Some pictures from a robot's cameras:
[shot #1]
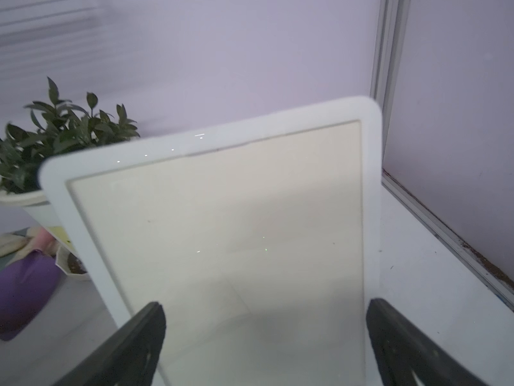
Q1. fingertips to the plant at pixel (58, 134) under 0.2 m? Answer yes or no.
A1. No.

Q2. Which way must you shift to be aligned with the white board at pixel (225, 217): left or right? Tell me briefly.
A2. For the white board at pixel (225, 217), it's left.

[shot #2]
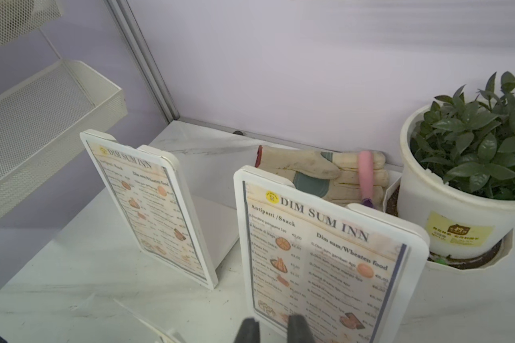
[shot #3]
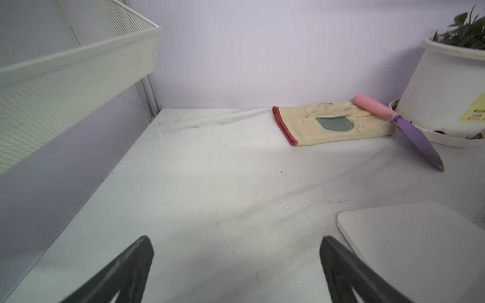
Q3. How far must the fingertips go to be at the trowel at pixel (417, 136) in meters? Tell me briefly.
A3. The fingertips are 0.369 m from the trowel at pixel (417, 136).

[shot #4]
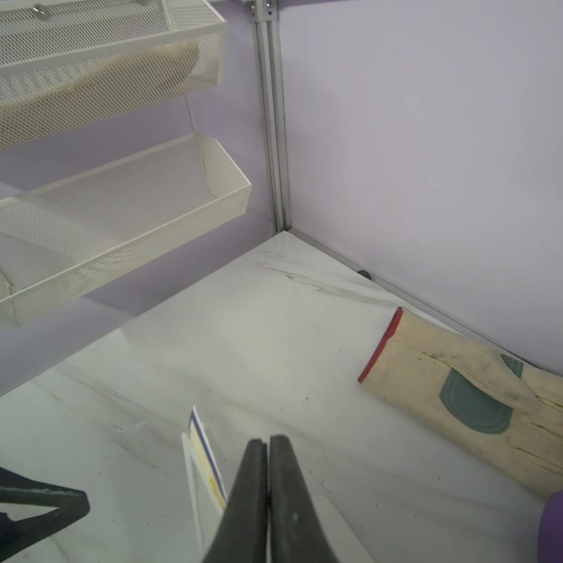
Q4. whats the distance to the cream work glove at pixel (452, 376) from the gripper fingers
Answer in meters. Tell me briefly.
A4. Close to 0.374 m.

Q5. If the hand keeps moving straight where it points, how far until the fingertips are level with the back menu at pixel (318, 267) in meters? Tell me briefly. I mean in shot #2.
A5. 0.127 m or so.

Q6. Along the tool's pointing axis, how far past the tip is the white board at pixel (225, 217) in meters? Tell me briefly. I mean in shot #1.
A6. It's 0.040 m.

